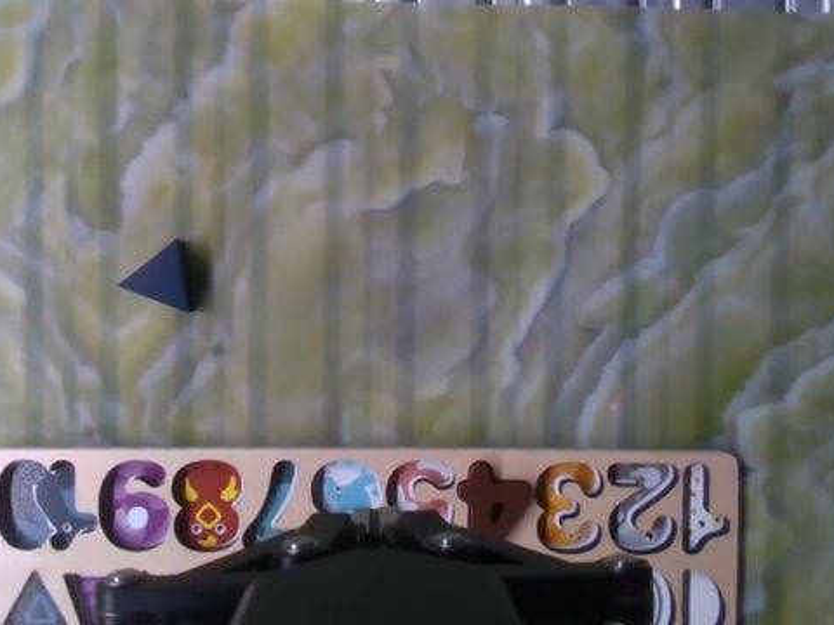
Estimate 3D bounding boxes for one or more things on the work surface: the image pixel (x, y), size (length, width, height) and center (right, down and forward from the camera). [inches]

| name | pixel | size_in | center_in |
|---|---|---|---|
| dark blue triangle block | [174, 276] | [1.5, 1.3, 0.6] | [-5.1, -0.6, 16.2] |

